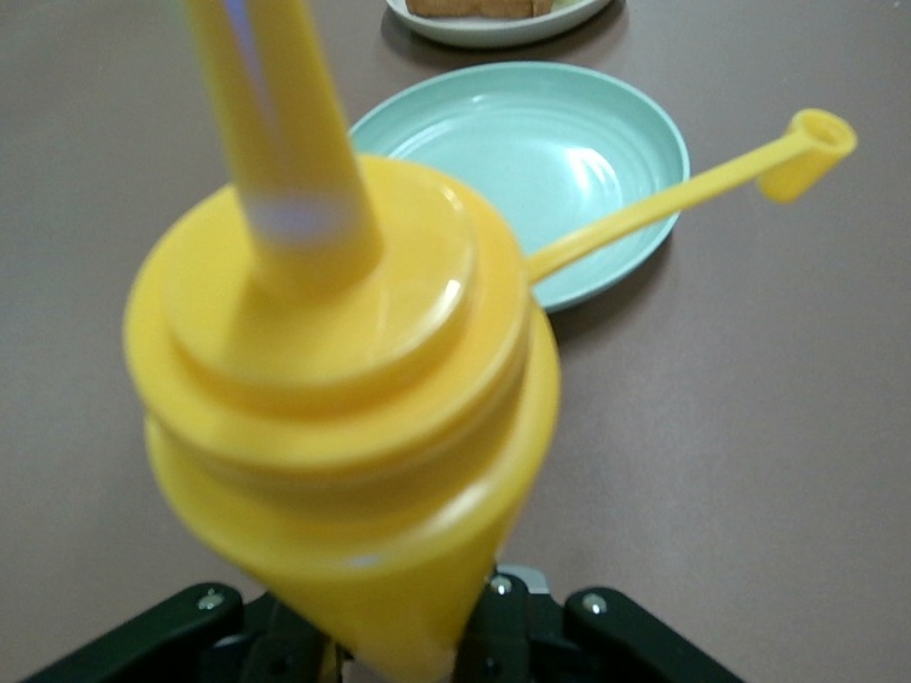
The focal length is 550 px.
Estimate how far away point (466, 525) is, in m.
0.067
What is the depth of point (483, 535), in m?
0.071
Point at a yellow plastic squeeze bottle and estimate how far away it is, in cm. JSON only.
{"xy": [343, 352], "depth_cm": 5.5}
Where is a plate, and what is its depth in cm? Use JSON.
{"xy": [561, 143], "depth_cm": 32.9}
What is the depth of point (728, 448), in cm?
22.2
